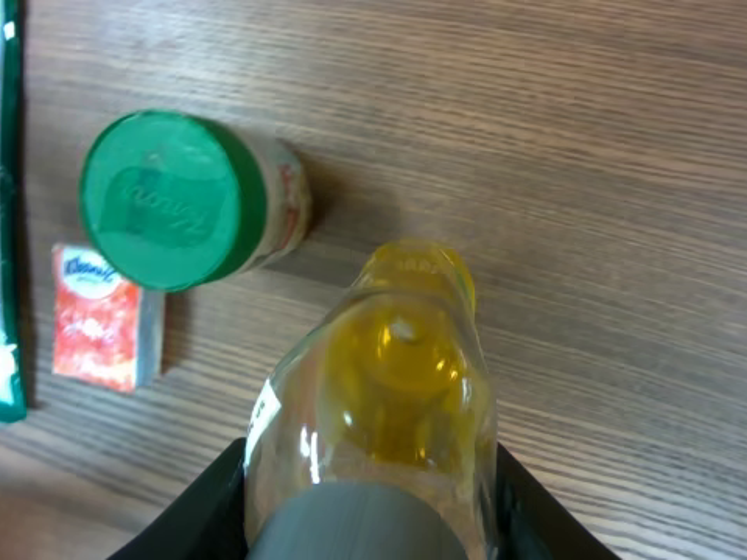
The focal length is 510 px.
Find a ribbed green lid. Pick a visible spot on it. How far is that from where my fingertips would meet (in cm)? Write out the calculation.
Where the fingertips would meet: at (368, 464), depth ≈ 9.5 cm
Ribbed green lid: at (173, 187), depth ≈ 17.9 cm
Forward = object depth - fingertip depth = 17.9 - 9.5 = 8.4 cm
Right of the fingertips ≈ -7.0 cm
Down from the fingertips ≈ -6.7 cm
Straight-line distance = √(forward² + right² + down²) = √(8.4² + (-7.0)² + (-6.7)²) = 12.8 cm
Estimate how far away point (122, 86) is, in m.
0.267
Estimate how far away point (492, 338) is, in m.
0.250
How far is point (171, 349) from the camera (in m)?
0.288
